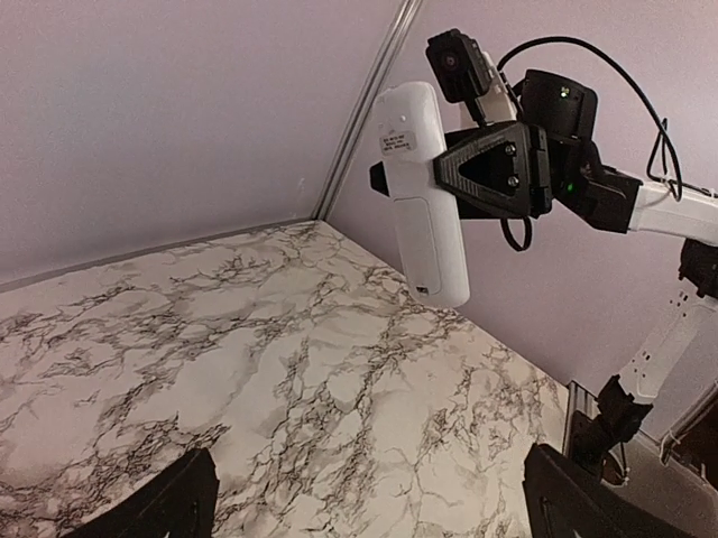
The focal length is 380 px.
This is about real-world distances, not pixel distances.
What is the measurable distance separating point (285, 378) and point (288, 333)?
0.291 feet

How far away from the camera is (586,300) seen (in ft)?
2.260

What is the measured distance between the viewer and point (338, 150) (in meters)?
0.879

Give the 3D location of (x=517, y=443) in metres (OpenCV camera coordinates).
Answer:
(0.230, 0.252, 0.505)

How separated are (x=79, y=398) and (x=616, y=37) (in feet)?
3.294

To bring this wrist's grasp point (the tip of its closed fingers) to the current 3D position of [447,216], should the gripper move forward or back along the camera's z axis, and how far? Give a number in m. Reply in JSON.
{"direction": "forward", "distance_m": 0.126}

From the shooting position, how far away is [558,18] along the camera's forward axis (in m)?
0.575

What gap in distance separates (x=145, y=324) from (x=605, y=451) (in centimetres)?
71.7

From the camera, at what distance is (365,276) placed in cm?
76.8

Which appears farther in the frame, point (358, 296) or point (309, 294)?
point (358, 296)

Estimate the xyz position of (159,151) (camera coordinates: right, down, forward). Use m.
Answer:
(-0.312, -0.190, 0.496)

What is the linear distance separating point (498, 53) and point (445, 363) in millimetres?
629

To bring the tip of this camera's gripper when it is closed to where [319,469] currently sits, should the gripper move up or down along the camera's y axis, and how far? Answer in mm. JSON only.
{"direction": "down", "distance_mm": 149}

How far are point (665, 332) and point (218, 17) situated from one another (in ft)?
2.545

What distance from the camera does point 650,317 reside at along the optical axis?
62.3cm

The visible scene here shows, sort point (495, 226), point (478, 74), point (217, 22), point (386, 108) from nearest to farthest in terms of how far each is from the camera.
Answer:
1. point (386, 108)
2. point (478, 74)
3. point (217, 22)
4. point (495, 226)

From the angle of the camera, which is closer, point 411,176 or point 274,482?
point 411,176

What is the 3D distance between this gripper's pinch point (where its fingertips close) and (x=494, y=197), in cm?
18.0

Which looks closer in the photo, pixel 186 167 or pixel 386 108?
pixel 386 108

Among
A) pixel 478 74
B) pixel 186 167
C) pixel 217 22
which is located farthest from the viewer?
pixel 186 167

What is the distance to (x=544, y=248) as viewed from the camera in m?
0.714

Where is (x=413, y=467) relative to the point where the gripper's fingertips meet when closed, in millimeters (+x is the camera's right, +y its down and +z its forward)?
(55, 173, 315)

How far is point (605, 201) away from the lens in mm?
292

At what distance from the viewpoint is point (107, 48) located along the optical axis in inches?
13.11

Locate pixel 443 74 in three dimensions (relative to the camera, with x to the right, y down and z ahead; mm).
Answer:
(59, -152, 253)

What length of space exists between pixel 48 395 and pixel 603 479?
2.547 feet

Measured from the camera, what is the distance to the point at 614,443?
47.9 cm
